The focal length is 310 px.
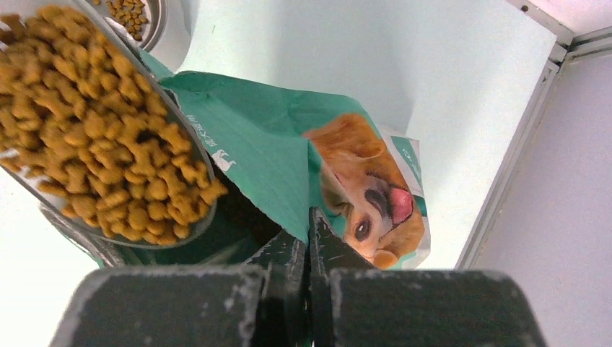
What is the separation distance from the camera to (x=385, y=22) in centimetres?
43.5

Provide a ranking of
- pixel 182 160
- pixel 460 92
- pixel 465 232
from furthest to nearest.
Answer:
pixel 465 232 > pixel 460 92 > pixel 182 160

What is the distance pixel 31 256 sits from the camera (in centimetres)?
38.0

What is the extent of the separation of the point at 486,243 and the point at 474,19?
370 millimetres

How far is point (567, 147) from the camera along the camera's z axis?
488 mm

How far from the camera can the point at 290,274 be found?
7.1cm

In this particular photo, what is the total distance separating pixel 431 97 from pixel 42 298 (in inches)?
23.31

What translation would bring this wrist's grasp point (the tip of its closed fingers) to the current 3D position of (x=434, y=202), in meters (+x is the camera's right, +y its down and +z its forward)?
(0.198, 0.027, 0.337)

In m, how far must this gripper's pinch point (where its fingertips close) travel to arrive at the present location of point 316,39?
0.335

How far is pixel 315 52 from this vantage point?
420mm

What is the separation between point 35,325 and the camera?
39.1cm

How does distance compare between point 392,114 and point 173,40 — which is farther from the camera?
point 392,114

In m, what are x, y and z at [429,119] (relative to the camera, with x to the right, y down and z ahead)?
(0.183, -0.082, 0.467)

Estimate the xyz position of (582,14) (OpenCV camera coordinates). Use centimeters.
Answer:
(42.5, -24.6, 47.8)

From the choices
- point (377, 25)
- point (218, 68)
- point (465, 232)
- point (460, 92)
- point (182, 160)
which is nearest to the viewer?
point (182, 160)

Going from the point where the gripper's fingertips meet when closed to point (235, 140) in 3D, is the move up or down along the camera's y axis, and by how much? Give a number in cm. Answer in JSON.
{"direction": "up", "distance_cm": 3.1}

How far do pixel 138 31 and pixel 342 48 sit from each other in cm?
25.6

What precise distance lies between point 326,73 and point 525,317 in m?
0.424

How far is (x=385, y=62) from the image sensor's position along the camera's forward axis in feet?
1.450

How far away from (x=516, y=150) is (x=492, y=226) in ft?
0.446

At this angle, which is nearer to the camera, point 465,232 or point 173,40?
point 173,40

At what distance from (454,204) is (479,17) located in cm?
28.7

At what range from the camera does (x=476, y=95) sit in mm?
479

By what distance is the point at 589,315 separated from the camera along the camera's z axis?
0.386 m

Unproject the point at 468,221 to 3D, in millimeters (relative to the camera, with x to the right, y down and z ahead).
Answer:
(261, 78, 504)

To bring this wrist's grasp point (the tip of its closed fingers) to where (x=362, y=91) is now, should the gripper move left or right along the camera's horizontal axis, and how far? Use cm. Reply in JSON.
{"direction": "right", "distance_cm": 7.7}
